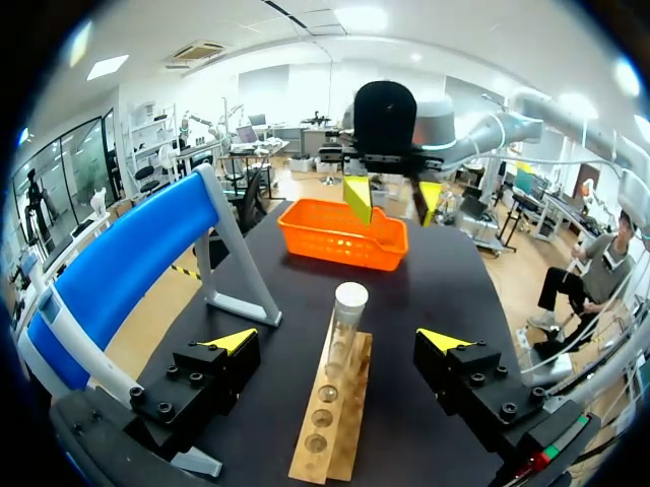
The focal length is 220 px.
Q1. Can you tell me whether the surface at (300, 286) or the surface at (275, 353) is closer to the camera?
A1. The surface at (275, 353).

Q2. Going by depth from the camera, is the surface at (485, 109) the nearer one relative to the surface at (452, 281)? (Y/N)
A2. N.

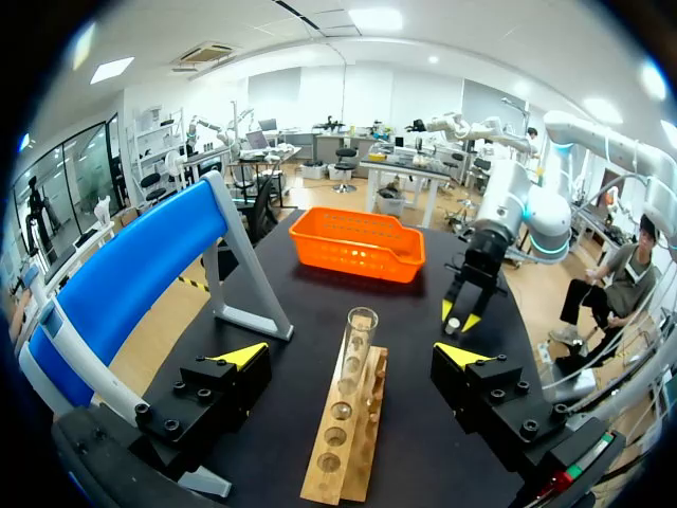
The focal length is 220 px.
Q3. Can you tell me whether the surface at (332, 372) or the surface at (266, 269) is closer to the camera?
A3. The surface at (332, 372).

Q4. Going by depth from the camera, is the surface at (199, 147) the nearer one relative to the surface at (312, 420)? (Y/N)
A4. N.

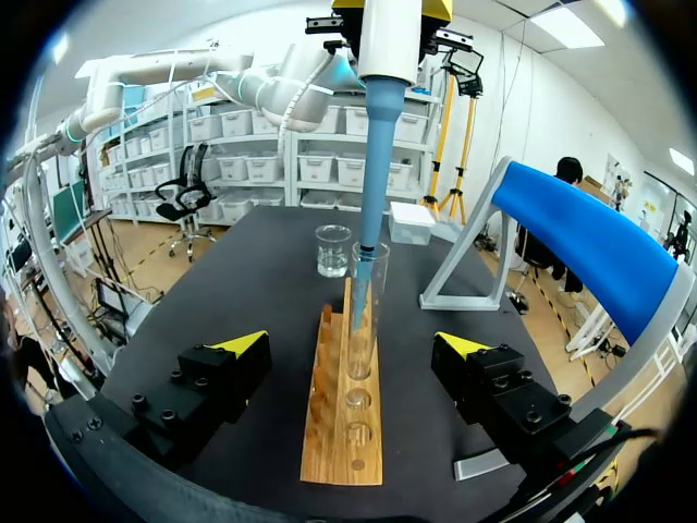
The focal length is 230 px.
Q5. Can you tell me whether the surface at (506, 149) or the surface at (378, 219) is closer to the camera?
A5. The surface at (378, 219).

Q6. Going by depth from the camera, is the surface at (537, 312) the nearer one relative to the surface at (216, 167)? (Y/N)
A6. Y.

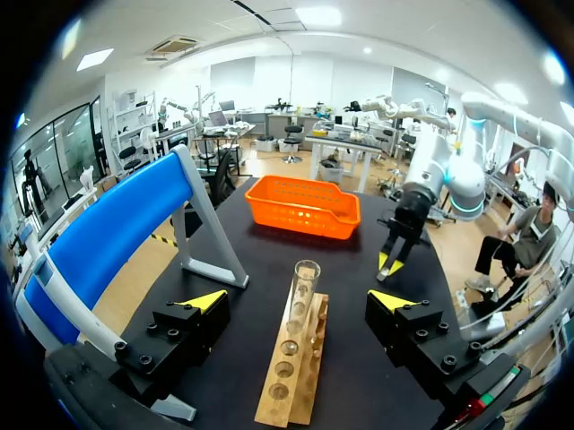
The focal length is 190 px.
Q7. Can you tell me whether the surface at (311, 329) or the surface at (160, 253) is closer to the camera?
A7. The surface at (311, 329).

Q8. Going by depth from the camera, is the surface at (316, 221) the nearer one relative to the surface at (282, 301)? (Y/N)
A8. N.

